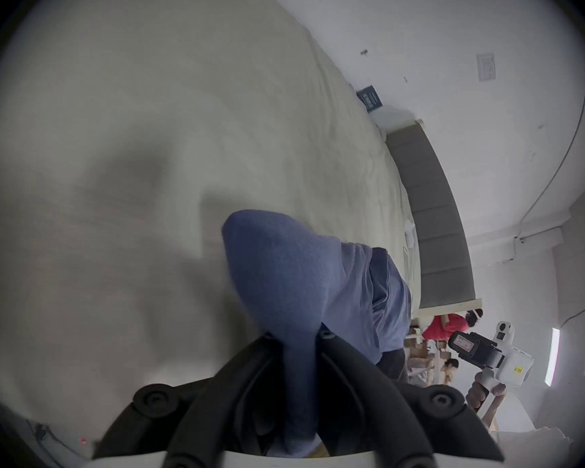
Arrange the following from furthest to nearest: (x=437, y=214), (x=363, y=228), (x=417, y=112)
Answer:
(x=417, y=112) → (x=437, y=214) → (x=363, y=228)

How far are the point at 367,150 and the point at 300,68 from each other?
350mm

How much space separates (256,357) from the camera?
6.7cm

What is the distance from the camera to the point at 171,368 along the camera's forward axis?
9.2 centimetres

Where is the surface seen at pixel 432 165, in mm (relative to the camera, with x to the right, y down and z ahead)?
(774, -387, 841)

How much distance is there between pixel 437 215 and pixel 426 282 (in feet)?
1.093

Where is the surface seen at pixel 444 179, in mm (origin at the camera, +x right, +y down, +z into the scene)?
(804, -297, 788)

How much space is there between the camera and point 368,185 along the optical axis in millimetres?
460

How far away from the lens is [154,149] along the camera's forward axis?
10.7 centimetres

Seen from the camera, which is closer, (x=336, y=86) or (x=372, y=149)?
(x=336, y=86)

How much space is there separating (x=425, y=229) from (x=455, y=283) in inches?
11.72

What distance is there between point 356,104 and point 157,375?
99.1 cm

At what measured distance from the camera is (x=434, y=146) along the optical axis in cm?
127.1

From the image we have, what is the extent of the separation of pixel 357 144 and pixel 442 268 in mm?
690

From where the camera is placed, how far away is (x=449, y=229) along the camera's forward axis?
2.380ft

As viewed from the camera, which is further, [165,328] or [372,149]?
[372,149]

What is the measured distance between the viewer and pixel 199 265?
12.1cm

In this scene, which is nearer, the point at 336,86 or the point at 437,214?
the point at 336,86

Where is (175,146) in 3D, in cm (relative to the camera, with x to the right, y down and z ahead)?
(-8.8, -6.7, 12.0)

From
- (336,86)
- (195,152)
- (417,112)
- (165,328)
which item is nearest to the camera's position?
(165,328)

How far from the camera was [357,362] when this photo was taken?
0.061 metres

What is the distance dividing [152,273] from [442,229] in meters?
1.037

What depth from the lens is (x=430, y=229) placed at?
783 mm
